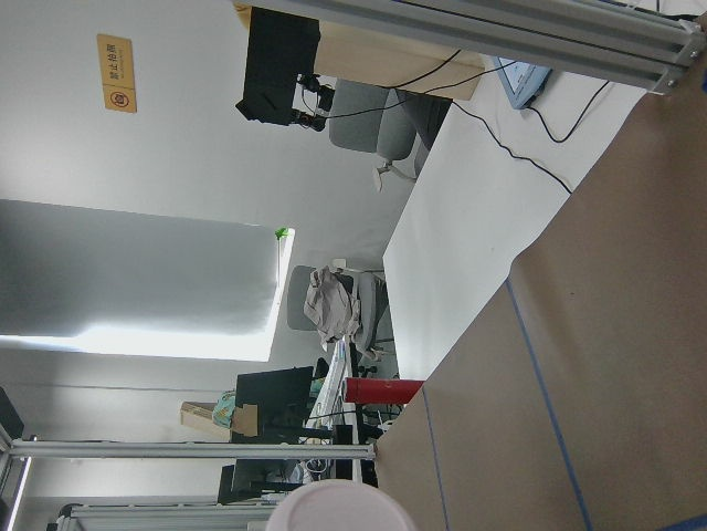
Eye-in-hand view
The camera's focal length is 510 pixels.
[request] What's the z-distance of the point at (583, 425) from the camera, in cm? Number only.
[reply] 63.0
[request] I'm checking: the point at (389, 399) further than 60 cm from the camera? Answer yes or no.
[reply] yes
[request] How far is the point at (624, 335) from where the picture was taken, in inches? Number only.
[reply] 22.8
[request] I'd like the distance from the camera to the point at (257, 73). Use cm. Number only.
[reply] 117.1
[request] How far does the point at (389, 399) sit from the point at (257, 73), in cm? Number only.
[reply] 86.4
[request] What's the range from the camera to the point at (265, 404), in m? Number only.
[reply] 2.182
